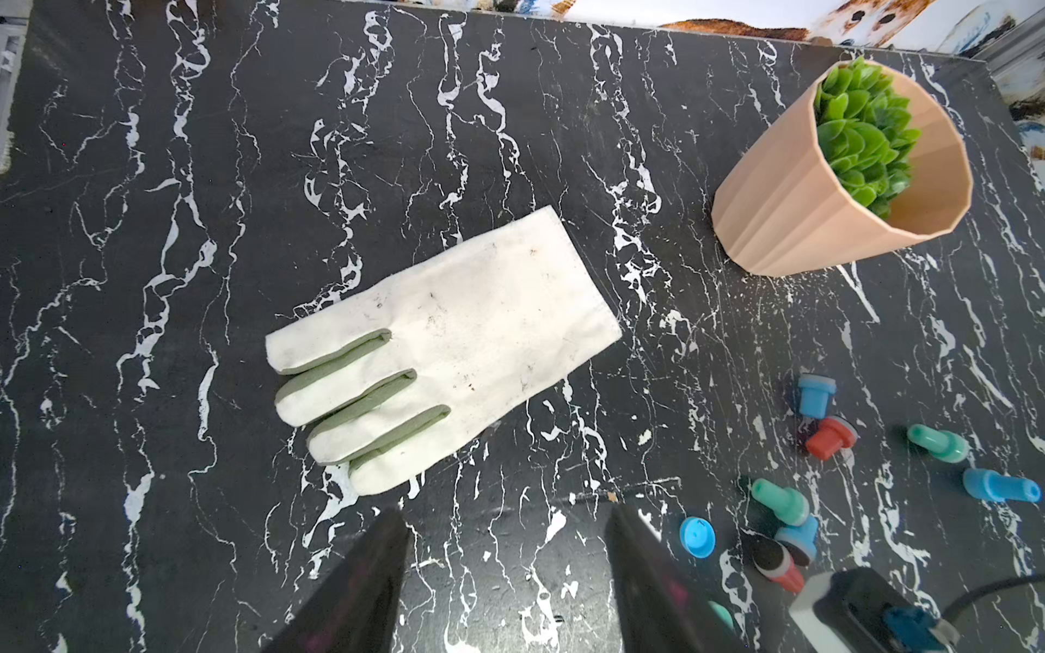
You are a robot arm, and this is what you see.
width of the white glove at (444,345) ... 5.3 in
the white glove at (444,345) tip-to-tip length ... 9.8 in
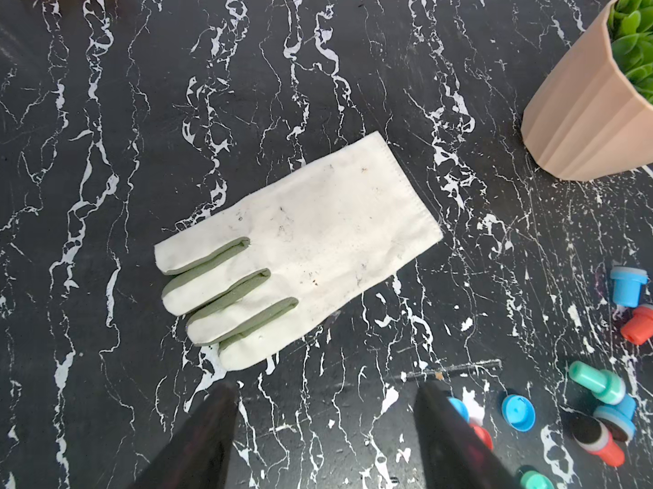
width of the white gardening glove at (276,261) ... 5.2 in
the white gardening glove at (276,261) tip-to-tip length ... 9.3 in
